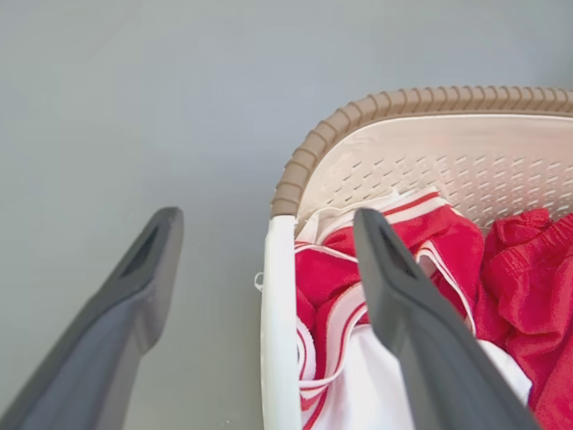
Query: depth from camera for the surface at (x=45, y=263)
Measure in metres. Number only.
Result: 0.271
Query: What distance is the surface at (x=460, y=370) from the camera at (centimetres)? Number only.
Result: 6.9
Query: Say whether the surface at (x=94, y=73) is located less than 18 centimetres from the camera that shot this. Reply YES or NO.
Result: NO.
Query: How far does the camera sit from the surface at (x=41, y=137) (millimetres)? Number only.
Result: 288
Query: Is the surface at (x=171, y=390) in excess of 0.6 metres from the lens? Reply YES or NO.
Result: NO.
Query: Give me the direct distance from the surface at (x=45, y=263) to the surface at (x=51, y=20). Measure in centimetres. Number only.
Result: 18.5
